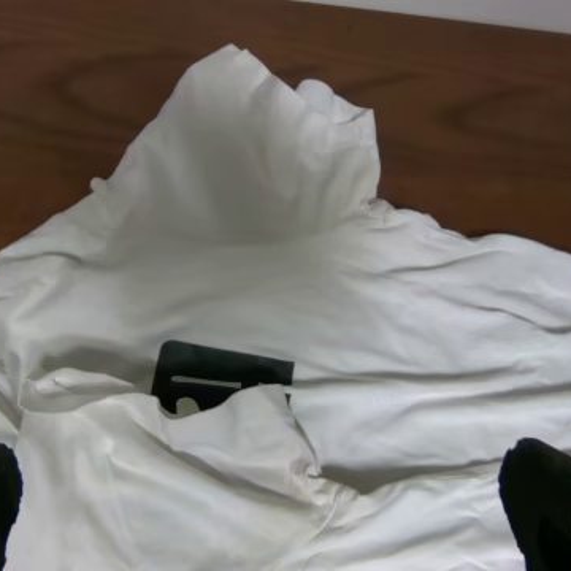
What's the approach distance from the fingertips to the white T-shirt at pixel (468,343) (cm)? 23.7 centimetres
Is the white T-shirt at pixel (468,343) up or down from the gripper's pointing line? down
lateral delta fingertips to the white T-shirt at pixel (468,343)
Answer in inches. right by 5.7 inches
